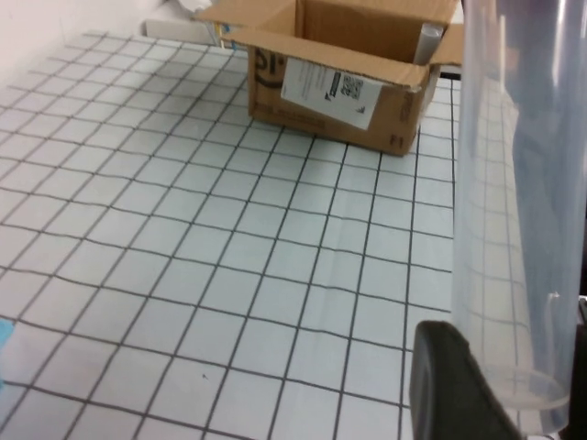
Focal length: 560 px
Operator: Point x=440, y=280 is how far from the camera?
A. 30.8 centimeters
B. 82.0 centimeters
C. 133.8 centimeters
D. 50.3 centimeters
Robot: D. 50.3 centimeters
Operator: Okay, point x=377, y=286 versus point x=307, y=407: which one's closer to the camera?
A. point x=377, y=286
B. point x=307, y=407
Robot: B. point x=307, y=407
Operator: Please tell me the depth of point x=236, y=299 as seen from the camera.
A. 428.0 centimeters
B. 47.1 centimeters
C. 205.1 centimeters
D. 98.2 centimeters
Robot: B. 47.1 centimeters
